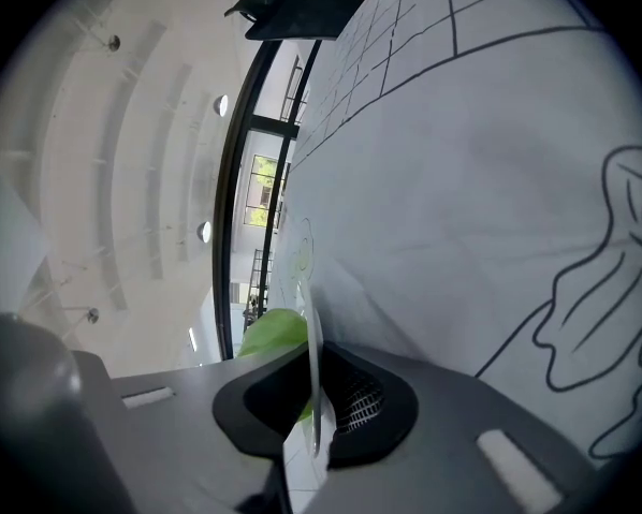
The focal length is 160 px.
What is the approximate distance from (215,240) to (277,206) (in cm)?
30.2

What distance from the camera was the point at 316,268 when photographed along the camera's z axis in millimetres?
180

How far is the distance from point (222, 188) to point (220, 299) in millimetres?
495

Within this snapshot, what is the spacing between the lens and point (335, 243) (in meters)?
0.145

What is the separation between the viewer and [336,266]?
138mm

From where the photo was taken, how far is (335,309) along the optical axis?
0.129 meters

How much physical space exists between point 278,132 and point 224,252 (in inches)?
21.64

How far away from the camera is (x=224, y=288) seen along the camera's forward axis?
0.676 meters

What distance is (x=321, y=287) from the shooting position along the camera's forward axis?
6.34 inches

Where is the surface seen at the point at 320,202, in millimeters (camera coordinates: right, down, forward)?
(-1, -68, 195)

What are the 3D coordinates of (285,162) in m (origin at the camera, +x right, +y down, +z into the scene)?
(-0.149, -0.394, 0.614)

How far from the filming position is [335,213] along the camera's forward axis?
154mm

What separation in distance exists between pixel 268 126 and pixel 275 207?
1.131 ft

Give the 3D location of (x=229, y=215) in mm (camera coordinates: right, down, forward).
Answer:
(-370, -169, 595)

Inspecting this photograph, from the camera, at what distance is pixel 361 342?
94mm

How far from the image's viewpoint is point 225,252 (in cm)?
63.5
